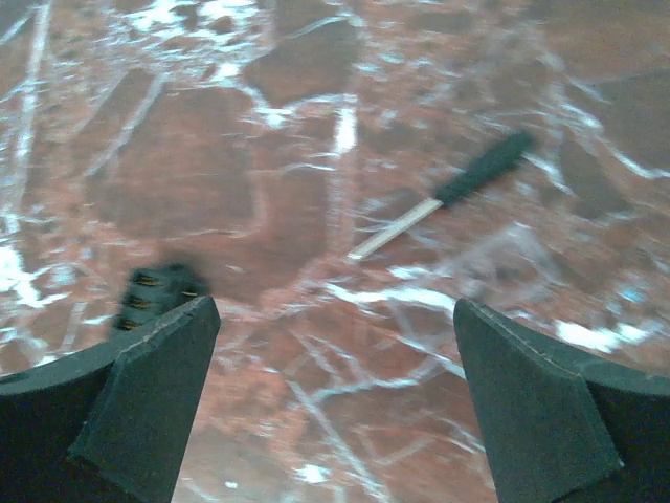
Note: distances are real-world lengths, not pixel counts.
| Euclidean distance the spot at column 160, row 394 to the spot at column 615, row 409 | 9.6 cm |
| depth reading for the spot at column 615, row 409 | 6.3 cm |
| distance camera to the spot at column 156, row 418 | 10.1 cm |
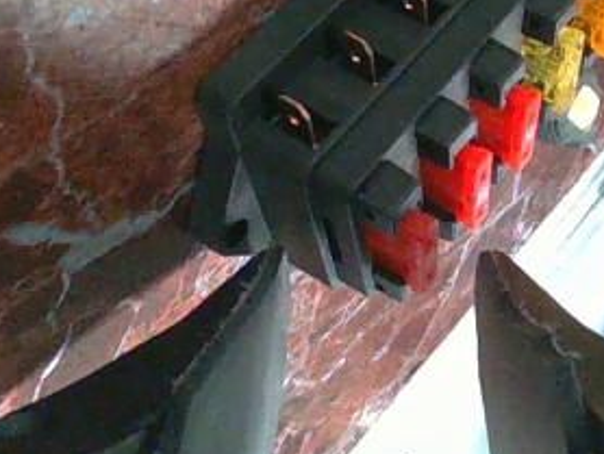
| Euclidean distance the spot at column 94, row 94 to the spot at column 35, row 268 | 2.7 cm |
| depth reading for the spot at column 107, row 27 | 10.9 cm |
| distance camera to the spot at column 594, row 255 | 48.8 cm |
